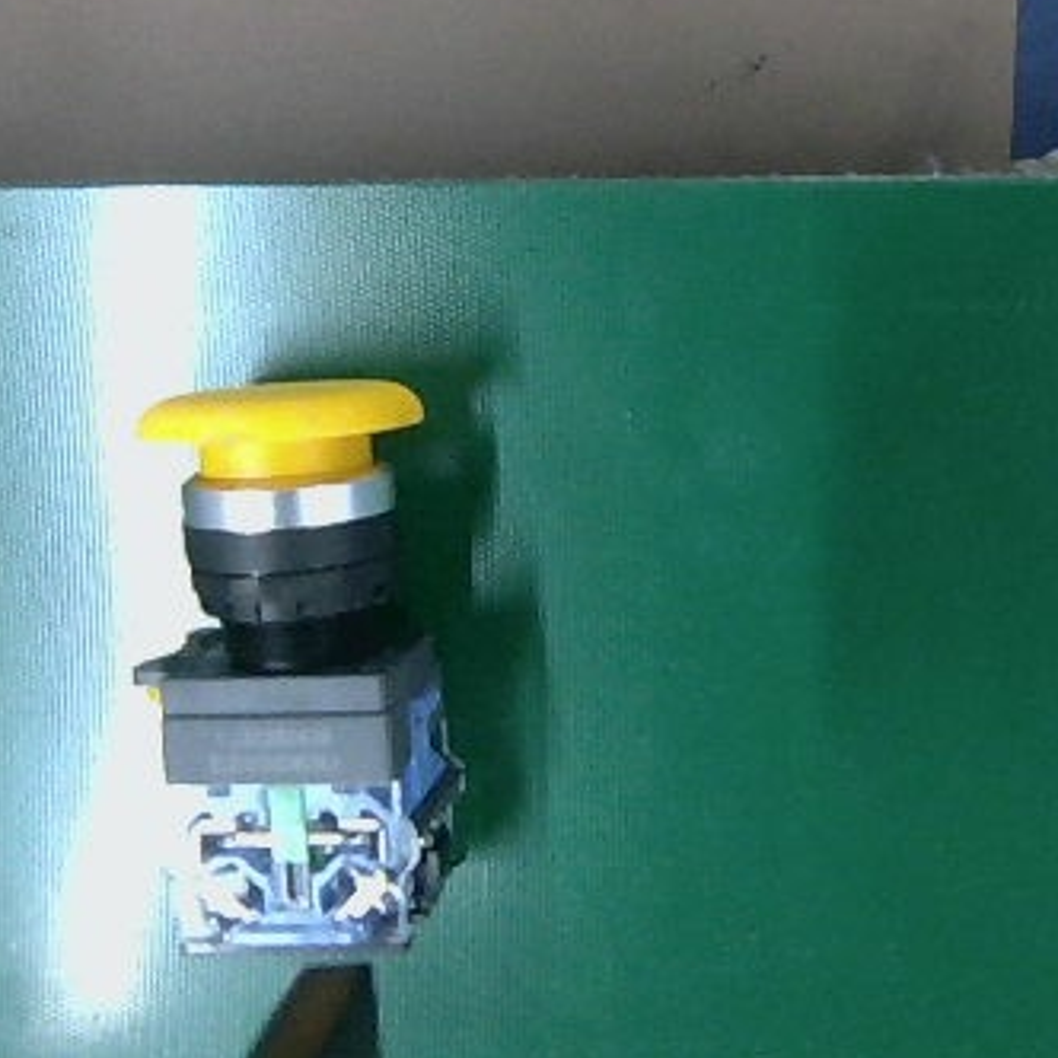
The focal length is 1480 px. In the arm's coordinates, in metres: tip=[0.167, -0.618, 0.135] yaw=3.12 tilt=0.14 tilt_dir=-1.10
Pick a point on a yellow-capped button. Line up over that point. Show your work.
Yellow-capped button: at (262, 434)
Where the gripper would land: (819, 841)
Offset right in the image ≈ -0.074 m
Offset up in the image ≈ 0.063 m
Image right, in the arm's axes = (cos(yaw), sin(yaw)) = (cos(3.12), sin(3.12)) = (-1.000, 0.022)
Image up, in the arm's axes = (-sin(yaw), cos(yaw)) = (-0.022, -1.000)
Move = offset right × image right + offset up × image up = -0.074 × (-1.000, 0.022) + 0.063 × (-0.022, -1.000) = (0.073, -0.065) m
New position = tip + move = (0.167, -0.618) + (0.073, -0.065) = (0.240, -0.683) m
Length of the move = √(0.073² + (-0.065)²) = 0.098 m
Lined up already (within 0.02 m)? 0.098 ≥ 0.02, so no
